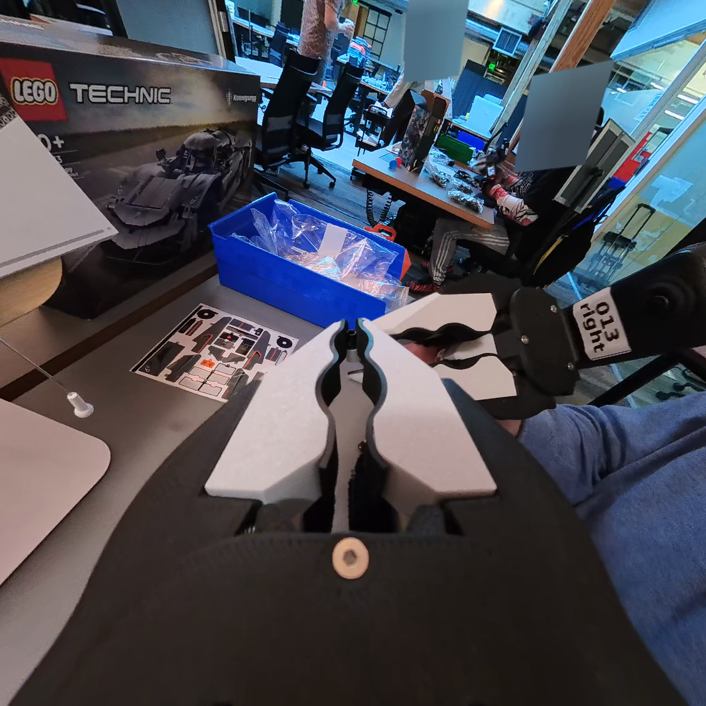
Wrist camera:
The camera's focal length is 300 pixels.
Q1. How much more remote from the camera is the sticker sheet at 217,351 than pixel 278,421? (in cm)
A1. about 32.6 cm

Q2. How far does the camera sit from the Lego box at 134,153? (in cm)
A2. about 33.8 cm

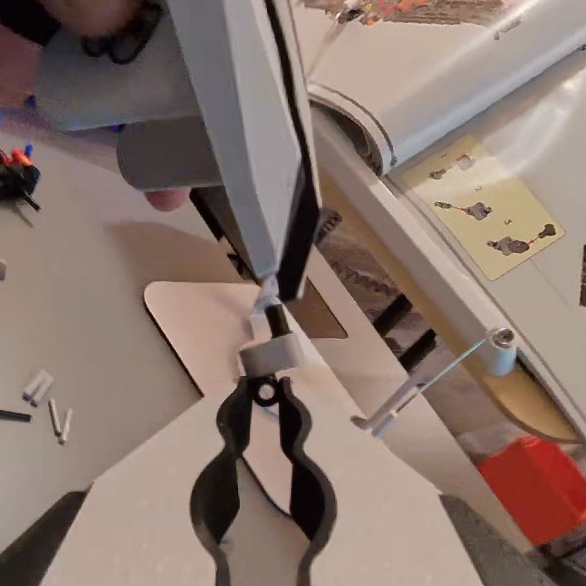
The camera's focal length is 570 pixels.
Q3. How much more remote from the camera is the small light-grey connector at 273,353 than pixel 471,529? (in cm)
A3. about 5.6 cm

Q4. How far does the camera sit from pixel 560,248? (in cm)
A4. about 35.2 cm

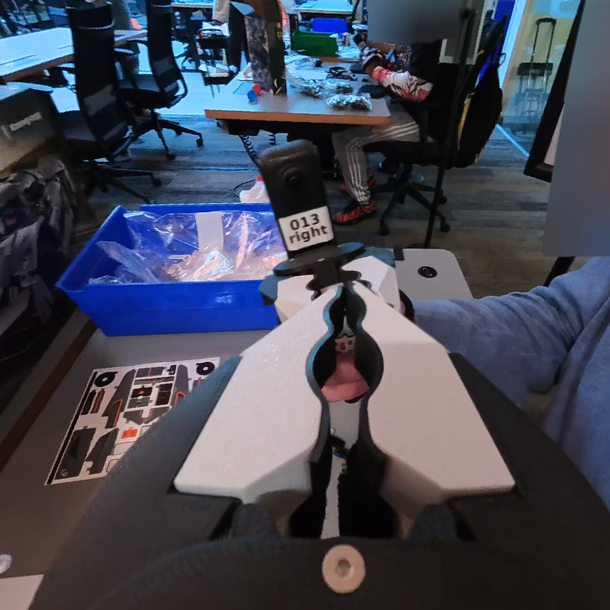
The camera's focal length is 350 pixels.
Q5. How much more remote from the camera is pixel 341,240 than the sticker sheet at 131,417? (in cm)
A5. about 167.4 cm

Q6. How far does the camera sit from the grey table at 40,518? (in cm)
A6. about 35.9 cm

